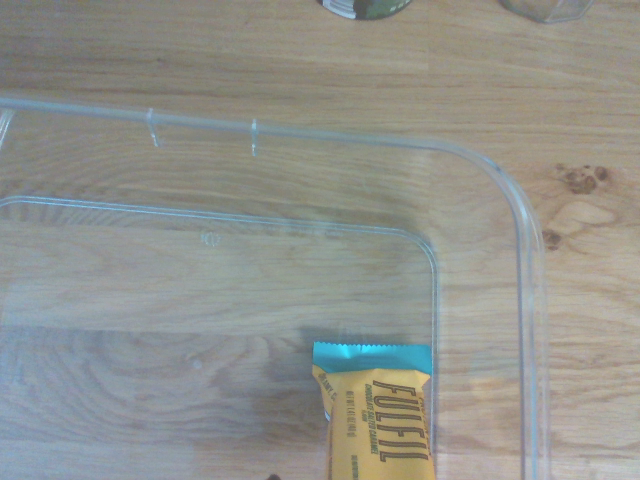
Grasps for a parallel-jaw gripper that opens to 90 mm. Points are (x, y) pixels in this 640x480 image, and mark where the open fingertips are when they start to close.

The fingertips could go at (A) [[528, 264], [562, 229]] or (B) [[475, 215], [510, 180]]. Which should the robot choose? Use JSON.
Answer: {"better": "B", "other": "misses"}

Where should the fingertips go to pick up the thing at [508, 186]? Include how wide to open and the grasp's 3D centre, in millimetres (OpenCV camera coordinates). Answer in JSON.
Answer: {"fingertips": [[454, 158], [530, 227]], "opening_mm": 52, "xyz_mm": [88, -21, 312]}

